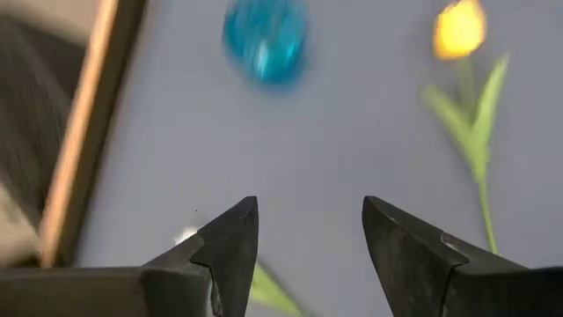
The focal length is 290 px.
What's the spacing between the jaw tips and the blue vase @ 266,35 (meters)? approx 0.173 m
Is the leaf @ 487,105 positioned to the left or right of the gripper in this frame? It's right for the leaf @ 487,105.
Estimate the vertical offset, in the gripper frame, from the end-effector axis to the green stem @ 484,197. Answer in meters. It's 0.078 m down in the gripper's frame.
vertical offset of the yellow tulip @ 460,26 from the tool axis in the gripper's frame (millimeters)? You'd move 83 mm up.
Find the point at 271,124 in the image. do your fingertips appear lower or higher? In the image, the fingertips appear lower than the point at 271,124.
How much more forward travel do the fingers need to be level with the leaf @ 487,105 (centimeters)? About 18.8 cm.
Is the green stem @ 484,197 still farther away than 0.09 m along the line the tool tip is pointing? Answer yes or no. Yes.
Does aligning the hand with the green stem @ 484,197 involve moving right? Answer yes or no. Yes.
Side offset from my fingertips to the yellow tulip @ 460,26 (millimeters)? Approximately 151 mm right.
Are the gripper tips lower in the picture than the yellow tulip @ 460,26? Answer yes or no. Yes.
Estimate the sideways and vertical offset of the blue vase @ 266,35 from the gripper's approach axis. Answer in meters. You'd move 0.025 m left and 0.073 m up.
